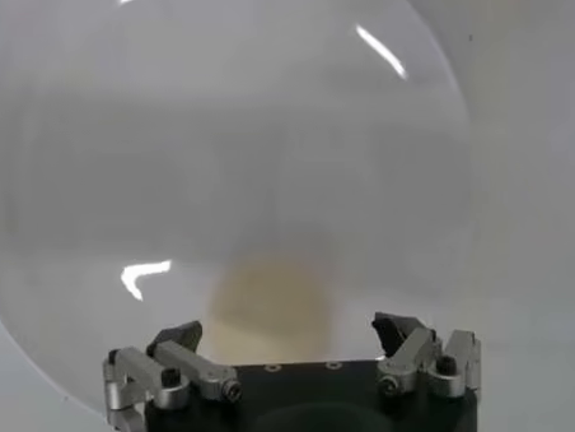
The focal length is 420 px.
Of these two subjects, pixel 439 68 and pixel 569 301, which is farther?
pixel 569 301

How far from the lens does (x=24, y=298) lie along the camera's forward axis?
0.814 ft

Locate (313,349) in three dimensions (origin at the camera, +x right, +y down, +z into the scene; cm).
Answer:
(1.8, 9.3, 28.9)

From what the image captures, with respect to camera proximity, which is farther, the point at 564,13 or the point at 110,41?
the point at 564,13

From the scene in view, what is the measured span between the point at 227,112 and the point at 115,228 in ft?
0.34

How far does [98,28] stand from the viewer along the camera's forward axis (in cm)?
24.9

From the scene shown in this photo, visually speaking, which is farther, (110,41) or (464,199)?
(464,199)

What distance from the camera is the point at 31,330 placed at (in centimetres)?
24.9

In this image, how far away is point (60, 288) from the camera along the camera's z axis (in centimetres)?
25.2

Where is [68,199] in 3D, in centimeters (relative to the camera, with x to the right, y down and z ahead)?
(-13.6, -1.0, 25.2)

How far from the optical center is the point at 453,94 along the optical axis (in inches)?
11.86

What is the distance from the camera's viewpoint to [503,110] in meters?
0.32

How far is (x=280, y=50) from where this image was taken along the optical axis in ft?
0.90

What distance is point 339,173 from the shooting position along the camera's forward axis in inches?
11.37

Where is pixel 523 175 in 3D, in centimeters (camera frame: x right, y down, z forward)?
(17.7, -3.0, 32.4)

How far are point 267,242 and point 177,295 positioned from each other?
0.224 ft

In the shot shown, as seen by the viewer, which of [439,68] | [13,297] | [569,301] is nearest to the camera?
[13,297]

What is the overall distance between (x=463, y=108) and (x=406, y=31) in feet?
0.22

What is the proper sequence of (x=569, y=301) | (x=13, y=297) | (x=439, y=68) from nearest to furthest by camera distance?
1. (x=13, y=297)
2. (x=439, y=68)
3. (x=569, y=301)

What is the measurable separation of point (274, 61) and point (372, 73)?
0.07 meters

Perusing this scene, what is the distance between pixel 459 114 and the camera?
303 millimetres

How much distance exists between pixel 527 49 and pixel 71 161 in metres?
0.33

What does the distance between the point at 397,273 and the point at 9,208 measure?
0.26 metres
